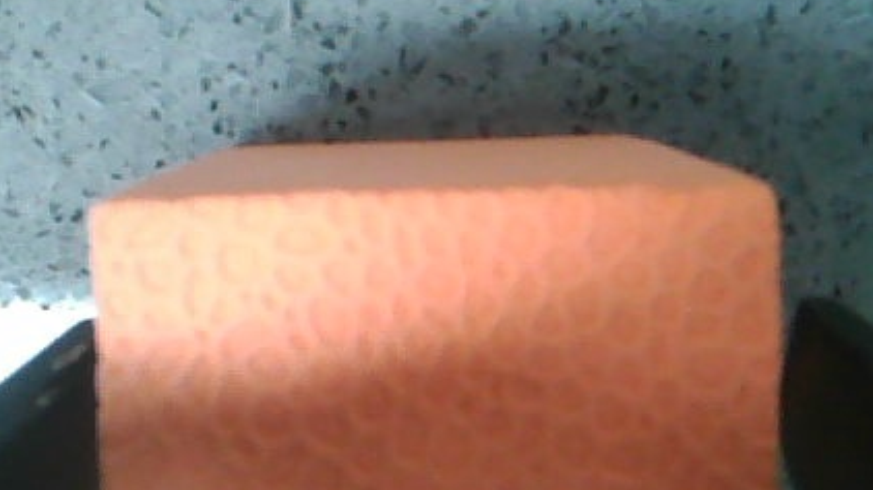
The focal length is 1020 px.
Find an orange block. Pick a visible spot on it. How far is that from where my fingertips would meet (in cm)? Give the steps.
Where the fingertips would meet: pixel (478, 387), depth: about 11.7 cm
Orange block: pixel (429, 385), depth: about 8.9 cm
Forward = object depth - fingertip depth = 8.9 - 11.7 = -2.8 cm
Right of the fingertips: about -0.5 cm
Down from the fingertips: about -0.8 cm
Straight-line distance = sqrt(forward^2 + right^2 + down^2) = sqrt((-2.8)^2 + (-0.5)^2 + (-0.8)^2) = 3.0 cm
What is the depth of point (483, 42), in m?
0.149
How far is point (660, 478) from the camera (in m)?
0.090
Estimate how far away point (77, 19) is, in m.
0.147
